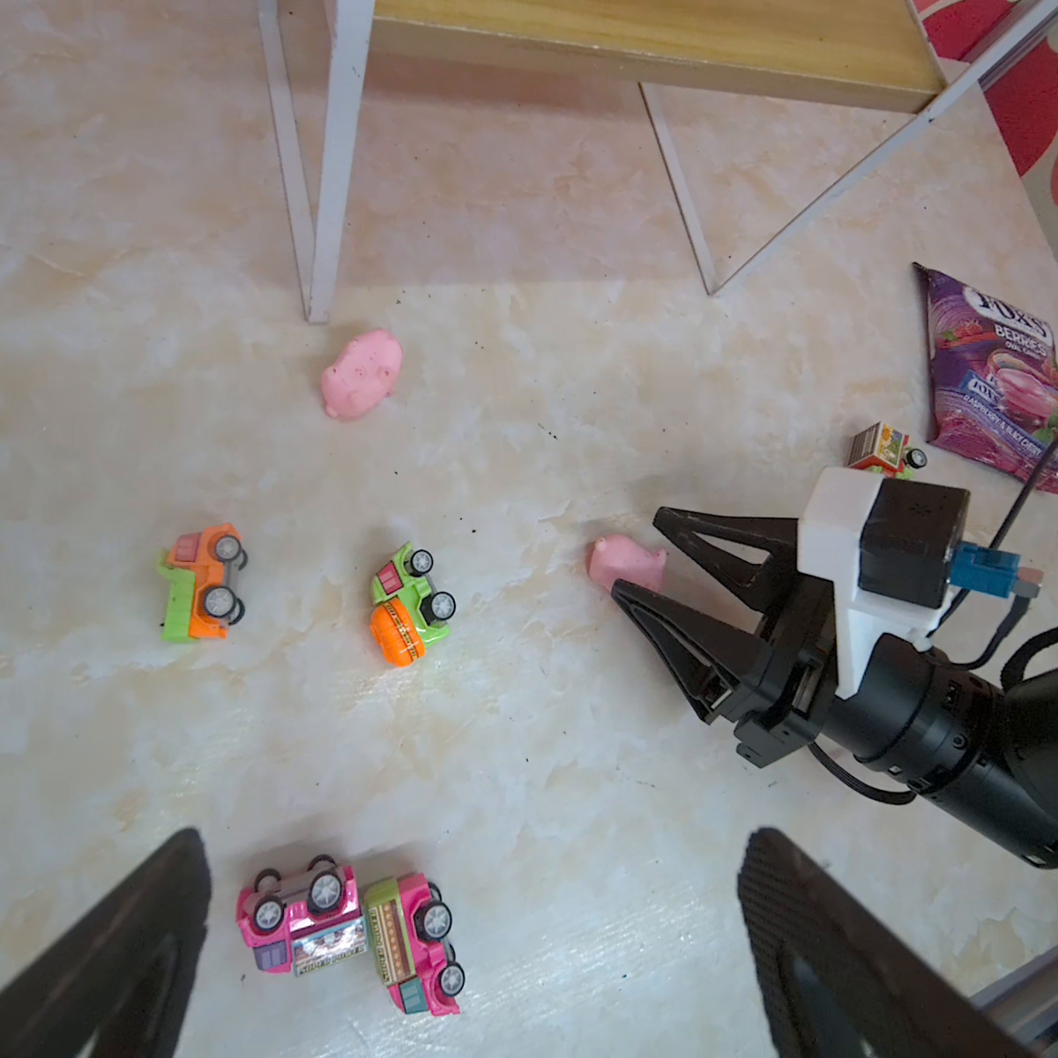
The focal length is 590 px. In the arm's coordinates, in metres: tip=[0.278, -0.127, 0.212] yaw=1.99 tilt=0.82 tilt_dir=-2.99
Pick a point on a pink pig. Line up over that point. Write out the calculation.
Pink pig: at (360, 380)
Spot straight below the gripper: (356, 769)
Gap right in the image ≈ -0.010 m
Gap up in the image ≈ 0.175 m
Image right, in the arm's axes = (cos(yaw), sin(yaw)) = (cos(1.99), sin(1.99)) = (-0.407, 0.913)
Image up, in the arm's axes = (-sin(yaw), cos(yaw)) = (-0.913, -0.407)
Move = gap right · image right + gap up · image up = -0.010 · (-0.407, 0.913) + 0.175 · (-0.913, -0.407) = (-0.156, -0.080) m
Target = tip + move = (0.278, -0.127) + (-0.156, -0.080) = (0.122, -0.207) m
Distance to move = √((-0.156)² + (-0.080)²) = 0.175 m
Already lined up (within 0.02 m)? 0.175 ≥ 0.02, so no
